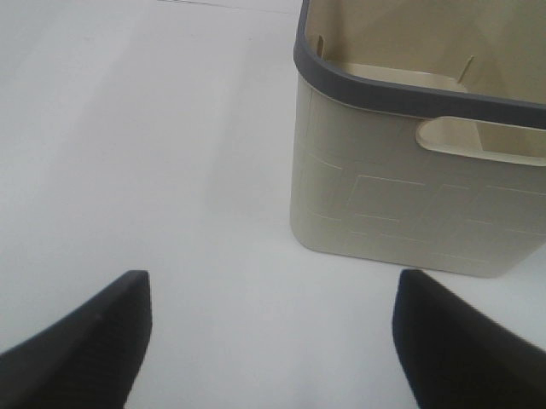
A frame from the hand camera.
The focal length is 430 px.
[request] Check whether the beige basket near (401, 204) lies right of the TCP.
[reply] yes
